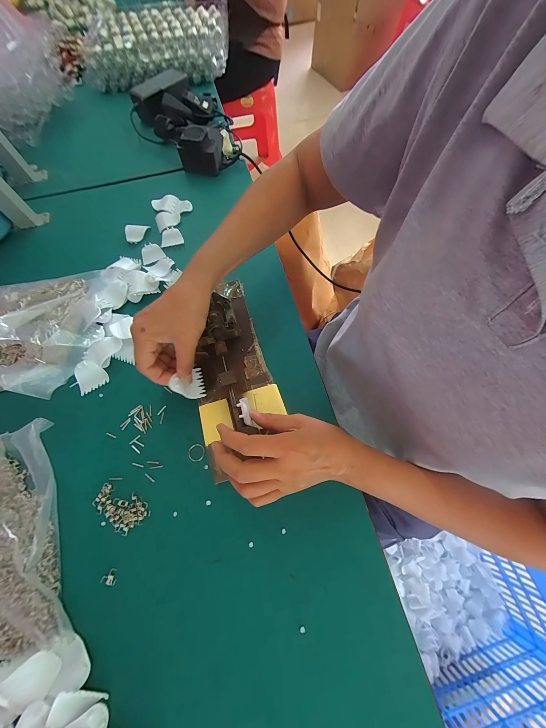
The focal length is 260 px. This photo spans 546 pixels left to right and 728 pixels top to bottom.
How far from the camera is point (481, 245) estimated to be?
0.16 meters

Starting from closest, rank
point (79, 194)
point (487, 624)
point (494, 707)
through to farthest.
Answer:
point (79, 194) → point (494, 707) → point (487, 624)

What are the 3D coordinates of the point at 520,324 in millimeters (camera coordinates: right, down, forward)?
(150, -24, 158)

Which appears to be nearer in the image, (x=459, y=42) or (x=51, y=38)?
(x=459, y=42)

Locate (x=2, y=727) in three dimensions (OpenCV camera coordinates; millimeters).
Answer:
(-249, 334, 238)

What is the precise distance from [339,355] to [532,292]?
0.23 metres

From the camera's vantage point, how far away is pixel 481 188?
0.537 feet

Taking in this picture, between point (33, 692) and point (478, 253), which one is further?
point (33, 692)

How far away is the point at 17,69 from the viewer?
1.631ft

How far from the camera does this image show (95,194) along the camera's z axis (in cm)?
50.9

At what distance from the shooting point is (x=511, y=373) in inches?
6.68

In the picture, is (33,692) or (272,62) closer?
(33,692)

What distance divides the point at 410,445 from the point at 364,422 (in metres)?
0.10

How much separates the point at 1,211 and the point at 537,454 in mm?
768

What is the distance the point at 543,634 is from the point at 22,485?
45.99 inches

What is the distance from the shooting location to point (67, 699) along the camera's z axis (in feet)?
0.77

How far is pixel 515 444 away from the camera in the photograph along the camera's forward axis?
177 millimetres

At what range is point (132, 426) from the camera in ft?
1.12

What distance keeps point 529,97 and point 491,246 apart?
7.0cm

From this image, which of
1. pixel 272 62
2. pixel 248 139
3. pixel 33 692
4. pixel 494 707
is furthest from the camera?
pixel 248 139

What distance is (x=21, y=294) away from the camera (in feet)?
1.31

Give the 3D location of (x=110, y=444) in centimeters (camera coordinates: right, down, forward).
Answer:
(-21.2, 10.5, 33.6)

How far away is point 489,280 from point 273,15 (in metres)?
1.62
